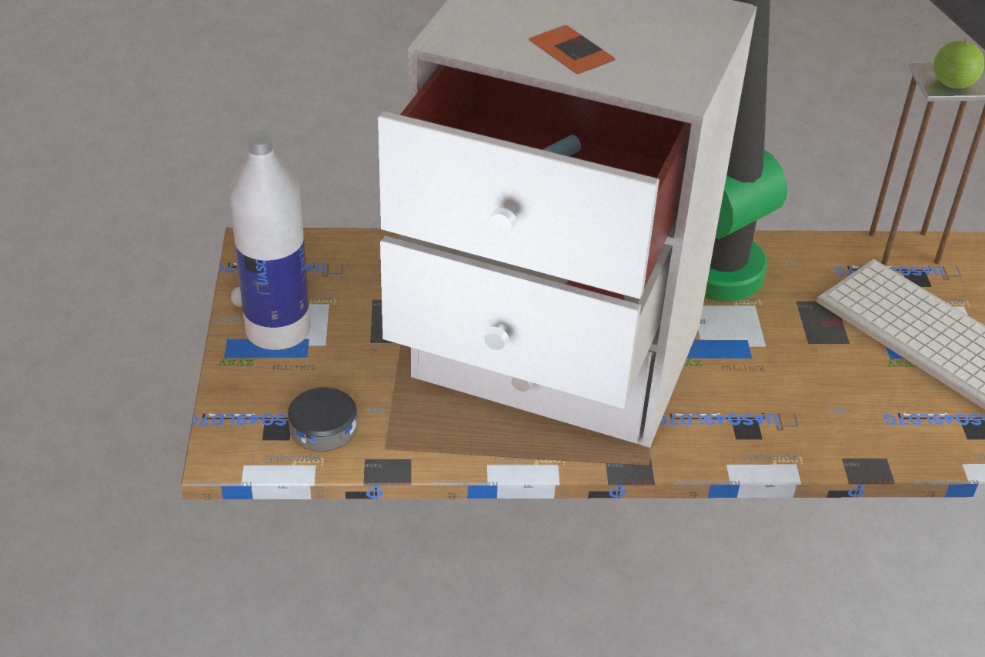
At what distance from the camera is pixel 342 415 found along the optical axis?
5.648 ft

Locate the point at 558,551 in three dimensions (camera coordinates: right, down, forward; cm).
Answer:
(12.1, 41.1, 256.4)

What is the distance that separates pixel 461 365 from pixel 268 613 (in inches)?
35.14

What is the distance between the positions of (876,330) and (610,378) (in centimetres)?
54.7

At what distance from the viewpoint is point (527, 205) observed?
1.42 meters

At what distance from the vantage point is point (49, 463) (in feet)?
8.79

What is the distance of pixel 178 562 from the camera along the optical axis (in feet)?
8.25

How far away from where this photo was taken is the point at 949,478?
5.661 ft

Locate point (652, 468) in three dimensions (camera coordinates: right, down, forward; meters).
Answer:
(0.198, 0.173, 1.721)

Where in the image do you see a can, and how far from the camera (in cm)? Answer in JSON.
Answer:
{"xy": [322, 419], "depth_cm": 171.5}

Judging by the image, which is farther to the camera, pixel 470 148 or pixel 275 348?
pixel 275 348

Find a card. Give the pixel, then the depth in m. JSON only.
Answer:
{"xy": [572, 49], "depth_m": 1.498}

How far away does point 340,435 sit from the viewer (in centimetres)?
171.1

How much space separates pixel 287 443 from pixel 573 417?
359 millimetres

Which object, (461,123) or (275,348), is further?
(275,348)

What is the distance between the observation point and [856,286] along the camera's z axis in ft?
6.45

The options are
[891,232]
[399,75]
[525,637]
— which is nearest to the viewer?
[891,232]

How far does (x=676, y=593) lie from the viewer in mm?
2502

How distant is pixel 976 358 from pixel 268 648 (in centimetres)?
126.7
